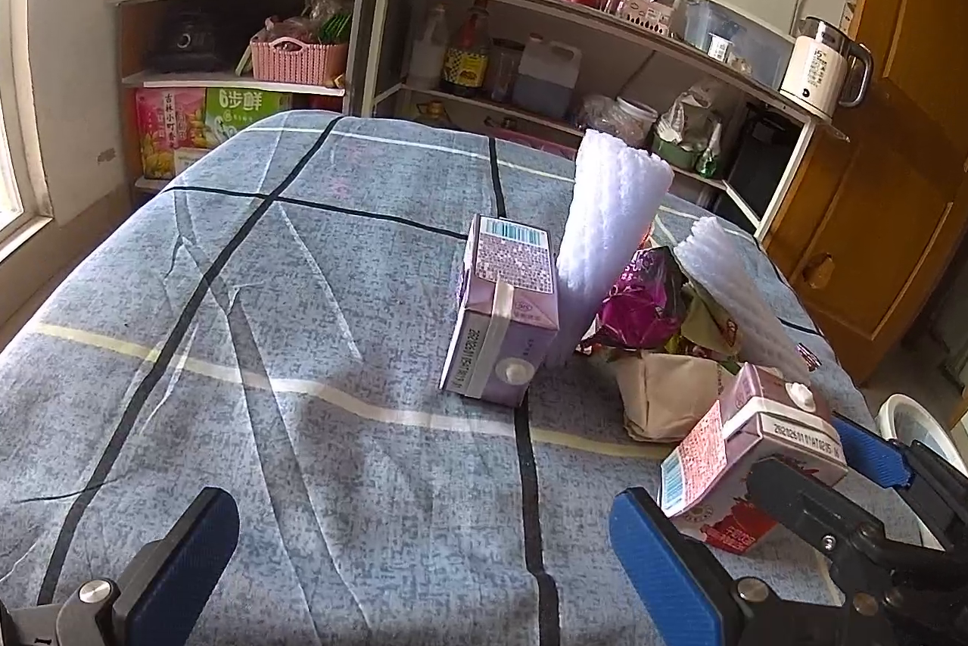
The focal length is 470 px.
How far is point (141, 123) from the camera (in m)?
1.030
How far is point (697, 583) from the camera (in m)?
0.067
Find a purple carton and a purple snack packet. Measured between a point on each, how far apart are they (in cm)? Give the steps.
Purple carton: at (505, 332), depth ~ 17.1 cm
Purple snack packet: at (643, 311), depth ~ 18.1 cm
Difference across the image ~ 6.3 cm
Depth difference = 18.1 - 17.1 = 1.0 cm
Straight-line distance = sqrt(difference across the image**2 + depth difference**2) = sqrt(6.3**2 + 1.0**2) = 6.4 cm
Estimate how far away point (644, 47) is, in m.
1.035
